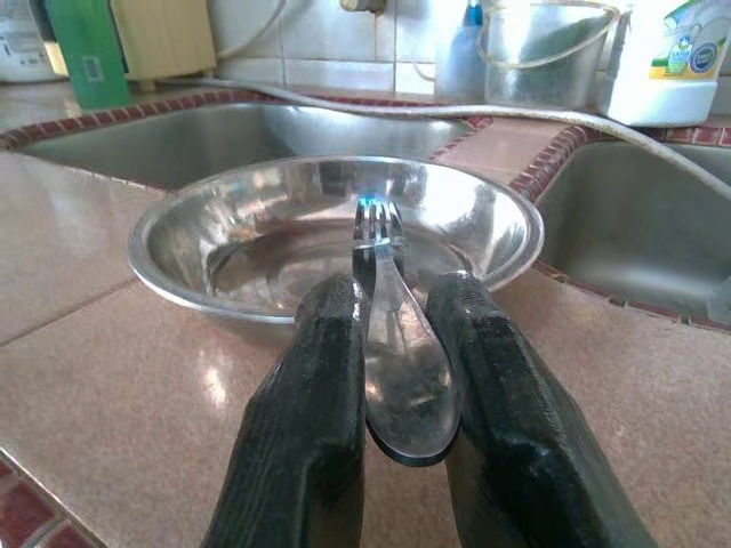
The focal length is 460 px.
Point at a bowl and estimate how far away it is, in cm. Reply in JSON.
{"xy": [234, 246], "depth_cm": 20.5}
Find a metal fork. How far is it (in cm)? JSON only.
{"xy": [412, 411], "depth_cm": 7.6}
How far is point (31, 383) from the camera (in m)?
0.135
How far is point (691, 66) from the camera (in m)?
0.372
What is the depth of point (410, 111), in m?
0.502
